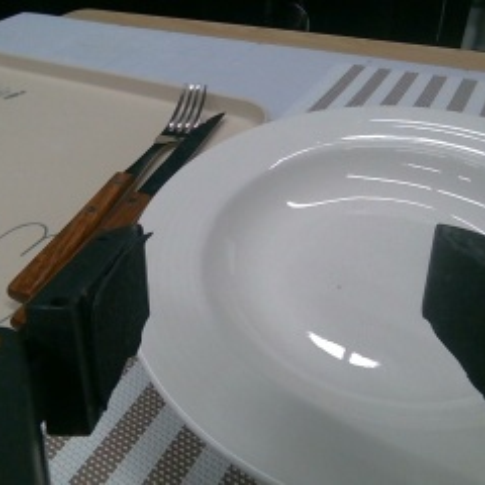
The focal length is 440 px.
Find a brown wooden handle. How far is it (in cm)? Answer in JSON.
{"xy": [65, 243], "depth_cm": 22.1}
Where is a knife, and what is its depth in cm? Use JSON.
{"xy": [108, 213], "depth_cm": 23.9}
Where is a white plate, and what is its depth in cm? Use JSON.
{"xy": [304, 368], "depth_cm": 16.0}
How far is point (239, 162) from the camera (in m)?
0.224
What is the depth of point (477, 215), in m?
0.208
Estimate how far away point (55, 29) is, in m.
0.547
